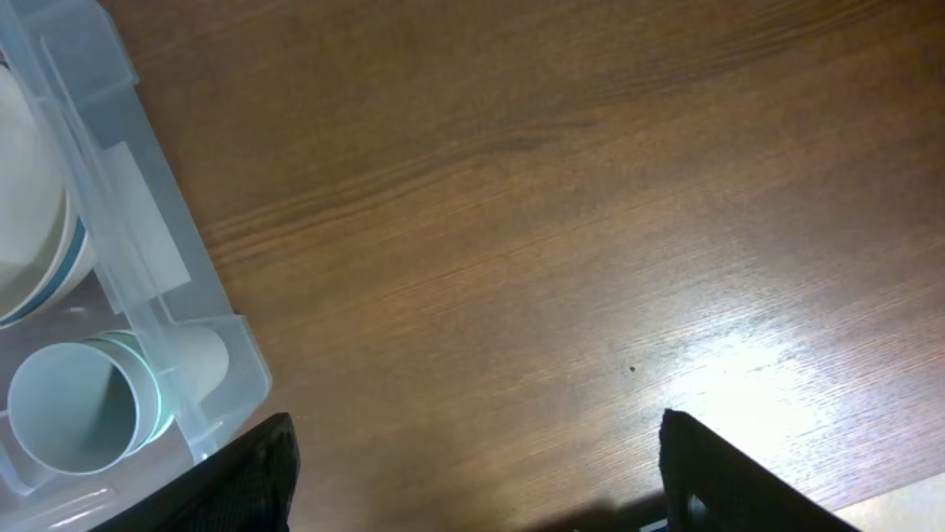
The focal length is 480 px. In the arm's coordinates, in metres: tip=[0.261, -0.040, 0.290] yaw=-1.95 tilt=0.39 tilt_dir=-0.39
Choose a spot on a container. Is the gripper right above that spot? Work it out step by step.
Container: at (142, 308)
Where the gripper would land: (469, 292)
Error right in the picture ≈ -0.182 m
Error up in the picture ≈ 0.003 m
Picture right, in the arm's axes = (cos(yaw), sin(yaw)) = (cos(-1.95), sin(-1.95)) = (-0.370, -0.929)
Picture up, in the arm's axes = (-sin(yaw), cos(yaw)) = (0.929, -0.370)
Move = error right · picture right + error up · picture up = -0.182 · (-0.370, -0.929) + 0.003 · (0.929, -0.370) = (0.070, 0.168) m
New position = tip + move = (0.261, -0.040) + (0.070, 0.168) = (0.331, 0.128) m
Length of the move = √(0.070² + 0.168²) = 0.182 m
Lined up (within 0.02 m)? 0.182 ≥ 0.02, so no
